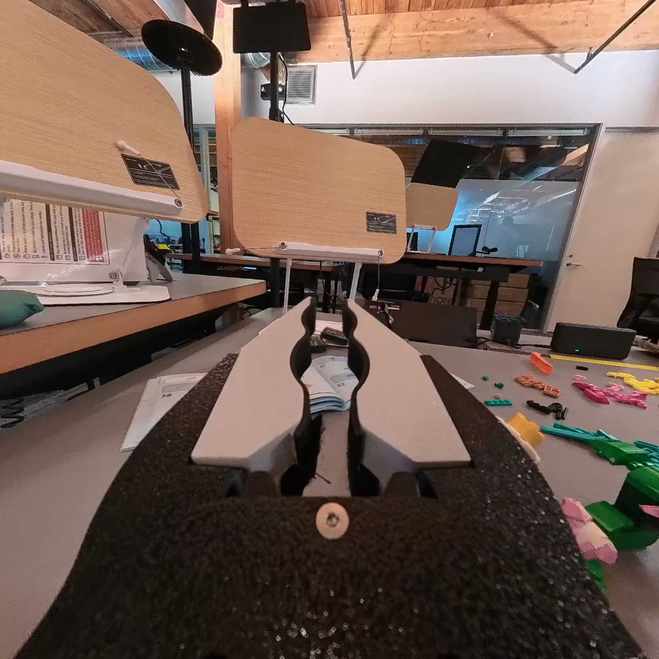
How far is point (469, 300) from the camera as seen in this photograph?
12.853 feet

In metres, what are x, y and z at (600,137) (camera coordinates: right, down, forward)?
(3.044, -2.155, 3.102)

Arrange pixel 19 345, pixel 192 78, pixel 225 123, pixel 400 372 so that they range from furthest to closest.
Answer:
pixel 192 78 → pixel 225 123 → pixel 19 345 → pixel 400 372

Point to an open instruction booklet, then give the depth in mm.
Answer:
[330, 386], 321 mm

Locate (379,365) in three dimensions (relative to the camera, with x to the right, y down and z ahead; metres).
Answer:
(0.016, 0.012, 0.091)

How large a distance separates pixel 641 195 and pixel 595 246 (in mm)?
669

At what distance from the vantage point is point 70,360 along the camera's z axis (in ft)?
0.968

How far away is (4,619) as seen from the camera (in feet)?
0.388

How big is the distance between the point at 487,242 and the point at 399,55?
2.425 metres

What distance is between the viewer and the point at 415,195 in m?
1.546

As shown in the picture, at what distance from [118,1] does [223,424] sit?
541.9cm

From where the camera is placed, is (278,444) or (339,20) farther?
(339,20)

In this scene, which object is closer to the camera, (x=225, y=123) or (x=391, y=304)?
(x=391, y=304)

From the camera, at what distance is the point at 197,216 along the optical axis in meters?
0.447

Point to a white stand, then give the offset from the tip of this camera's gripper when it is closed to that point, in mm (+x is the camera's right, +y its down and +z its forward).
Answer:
(317, 192), offset (-22, -236, 355)

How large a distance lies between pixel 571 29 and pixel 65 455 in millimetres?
4973

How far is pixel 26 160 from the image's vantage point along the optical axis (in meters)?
0.281

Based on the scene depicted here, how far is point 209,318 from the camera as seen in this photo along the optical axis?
0.549 metres

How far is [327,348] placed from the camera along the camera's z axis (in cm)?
47.9
